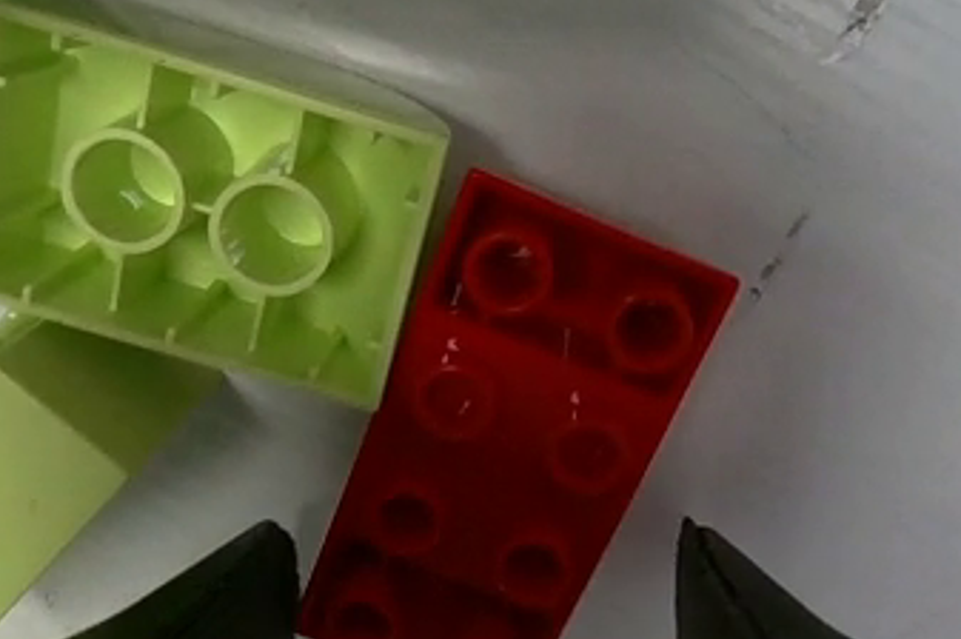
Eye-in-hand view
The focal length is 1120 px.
A curtain drawn across the picture starting from the left side would cover which first, the lime brick @ 189,198 or the red brick @ 531,437?
the lime brick
Which direction, right or left as seen in the image, should the lime brick @ 189,198 be nudged to get it farther from the red brick @ 531,437?
left
